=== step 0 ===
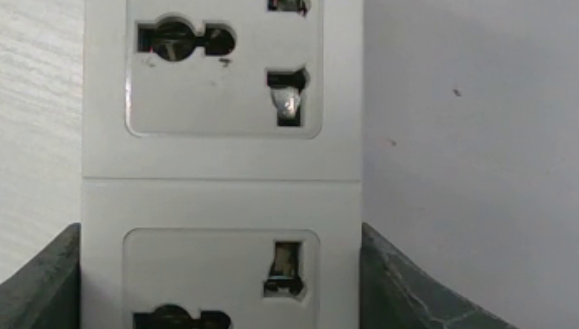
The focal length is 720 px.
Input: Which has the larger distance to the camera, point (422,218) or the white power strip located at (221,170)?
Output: Looks like point (422,218).
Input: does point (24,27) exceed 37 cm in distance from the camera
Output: No.
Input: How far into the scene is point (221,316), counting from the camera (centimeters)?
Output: Point (221,316) sits about 12.2 cm away.
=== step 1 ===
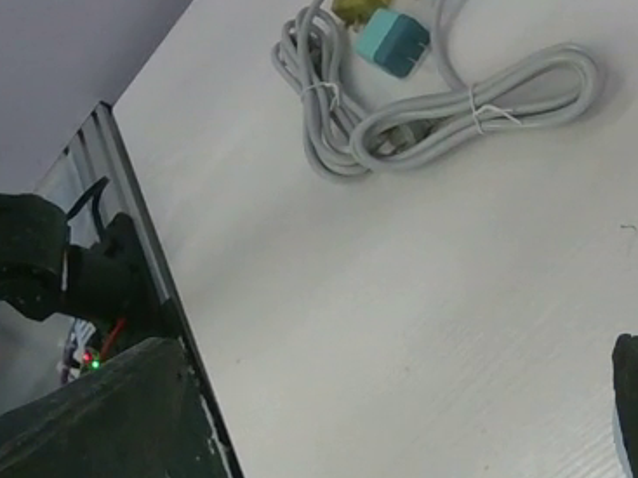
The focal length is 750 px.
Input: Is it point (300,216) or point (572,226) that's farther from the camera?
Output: Point (300,216) lies farther out.
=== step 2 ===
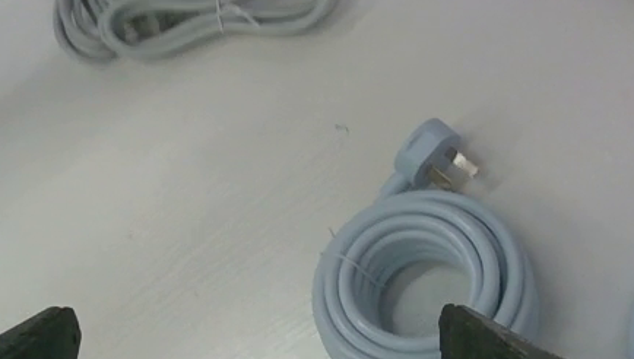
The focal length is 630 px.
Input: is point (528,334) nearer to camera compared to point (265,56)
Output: Yes.
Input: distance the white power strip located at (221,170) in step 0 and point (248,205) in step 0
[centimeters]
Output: I'd say 0.7 cm.
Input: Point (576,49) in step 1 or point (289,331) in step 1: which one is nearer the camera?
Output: That would be point (576,49) in step 1.
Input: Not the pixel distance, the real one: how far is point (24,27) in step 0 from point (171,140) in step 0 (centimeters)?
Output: Just about 8.4 cm.
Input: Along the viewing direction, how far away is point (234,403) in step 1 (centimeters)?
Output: Looks like 56.8 cm.
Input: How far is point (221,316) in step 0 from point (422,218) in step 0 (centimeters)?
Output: Roughly 8.8 cm.
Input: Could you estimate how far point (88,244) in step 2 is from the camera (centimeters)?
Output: Roughly 43.0 cm.
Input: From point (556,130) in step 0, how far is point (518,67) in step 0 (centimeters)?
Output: I'd say 2.0 cm.
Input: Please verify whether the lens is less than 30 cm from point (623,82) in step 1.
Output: No.
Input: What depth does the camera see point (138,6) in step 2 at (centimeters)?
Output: I'd say 45.1 cm.
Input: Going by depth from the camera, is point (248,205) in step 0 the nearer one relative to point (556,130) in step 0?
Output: Yes.
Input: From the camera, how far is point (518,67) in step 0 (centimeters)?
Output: 18.7 cm or so.
